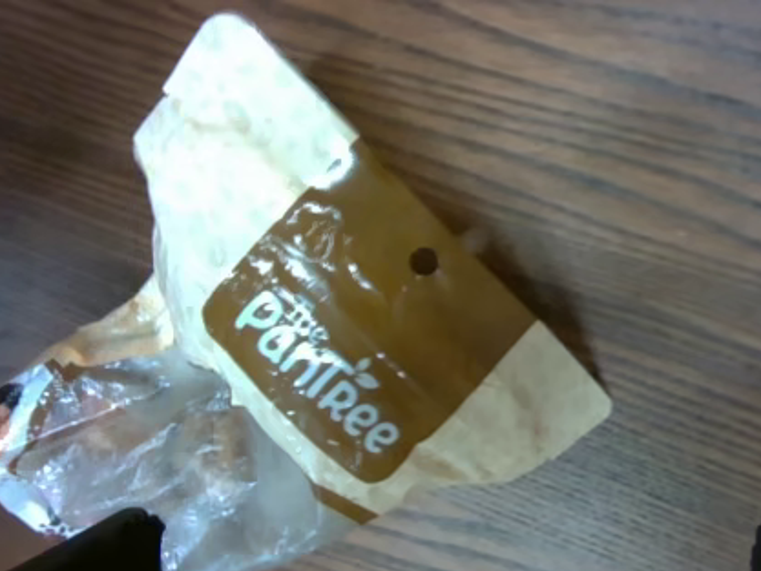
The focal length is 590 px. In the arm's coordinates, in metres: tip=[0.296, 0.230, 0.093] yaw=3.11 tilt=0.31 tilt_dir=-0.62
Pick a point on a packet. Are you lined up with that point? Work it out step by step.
Packet: at (320, 376)
Spot straight below the gripper: (547, 372)
Gap right in the image: about -0.056 m
Gap up in the image: about 0.004 m
Image right, in the arm's axes = (cos(yaw), sin(yaw)) = (cos(3.11), sin(3.11)) = (-1.000, 0.032)
Image up, in the arm's axes = (-sin(yaw), cos(yaw)) = (-0.032, -1.000)
Move = gap right * image right + gap up * image up = -0.056 * (-1.000, 0.032) + 0.004 * (-0.032, -1.000) = (0.056, -0.006) m
New position = tip + move = (0.296, 0.230) + (0.056, -0.006) = (0.352, 0.224) m
Length of the move = sqrt(0.056^2 + (-0.006)^2) = 0.056 m
Lined up (within 0.02 m)? 0.056 >= 0.02, so no
